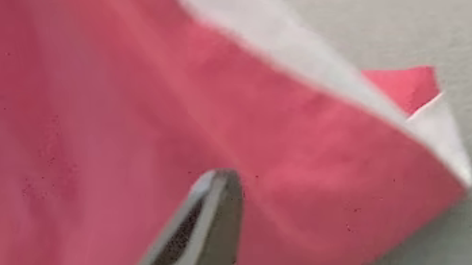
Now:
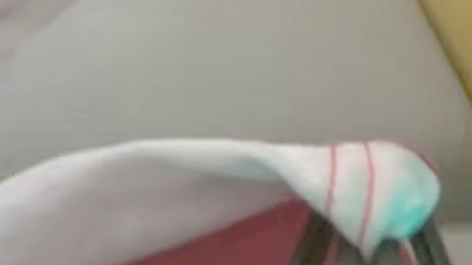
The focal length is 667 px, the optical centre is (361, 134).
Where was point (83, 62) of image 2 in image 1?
out of view
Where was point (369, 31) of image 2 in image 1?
out of view
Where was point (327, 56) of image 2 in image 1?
out of view
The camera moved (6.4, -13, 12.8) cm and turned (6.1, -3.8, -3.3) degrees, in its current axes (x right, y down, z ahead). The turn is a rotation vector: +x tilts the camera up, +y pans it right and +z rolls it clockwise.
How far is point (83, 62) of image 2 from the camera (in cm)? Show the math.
Same point in image 1: out of view, so can't triangulate
Estimated depth ≈ 72.6 cm
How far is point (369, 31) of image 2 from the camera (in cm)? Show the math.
Same point in image 1: out of view, so can't triangulate
Estimated depth ≈ 78.7 cm
